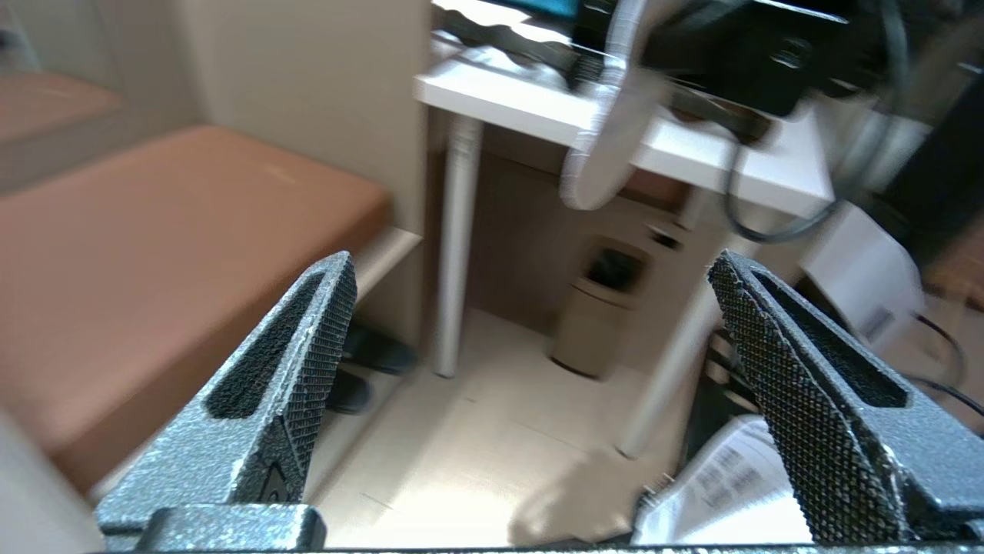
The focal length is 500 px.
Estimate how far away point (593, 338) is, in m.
1.170
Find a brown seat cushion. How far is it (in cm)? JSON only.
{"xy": [162, 241], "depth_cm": 70.6}
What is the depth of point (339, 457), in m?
0.978
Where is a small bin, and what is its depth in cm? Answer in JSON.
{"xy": [606, 287], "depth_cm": 111.0}
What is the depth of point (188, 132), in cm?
95.9
